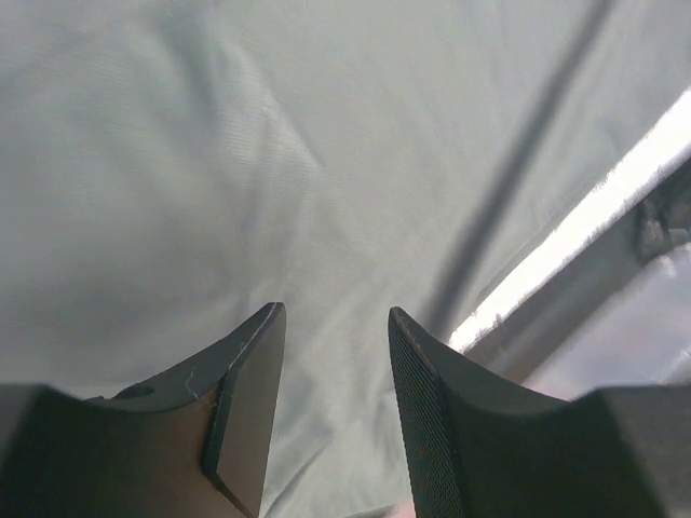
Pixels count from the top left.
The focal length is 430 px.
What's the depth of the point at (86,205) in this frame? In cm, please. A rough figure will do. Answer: Somewhere near 14 cm.
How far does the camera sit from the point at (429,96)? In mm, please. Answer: Estimated at 198 mm.
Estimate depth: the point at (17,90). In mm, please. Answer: Estimated at 122 mm.
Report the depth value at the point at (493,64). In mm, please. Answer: Estimated at 210 mm.
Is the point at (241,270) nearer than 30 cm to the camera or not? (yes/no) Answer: yes
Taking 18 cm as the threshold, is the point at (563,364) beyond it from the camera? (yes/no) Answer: yes
